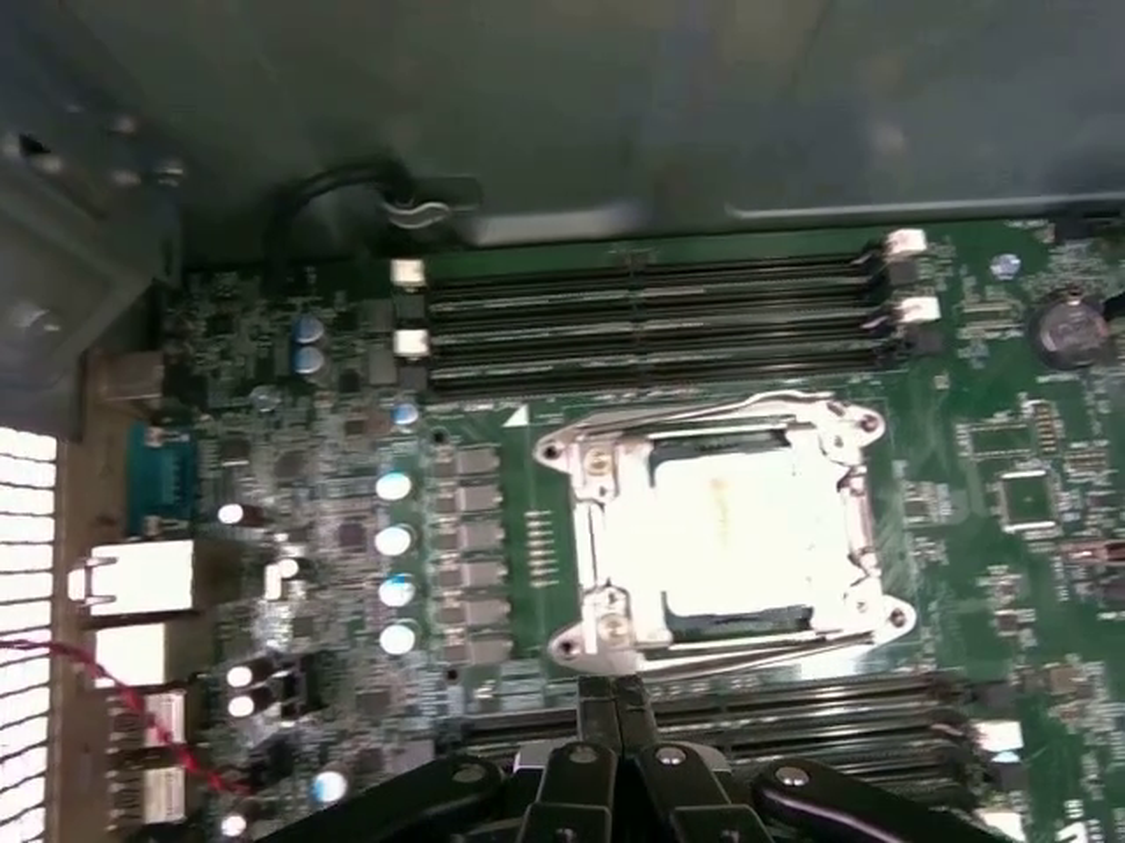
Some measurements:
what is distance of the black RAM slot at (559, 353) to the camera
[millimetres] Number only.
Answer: 204
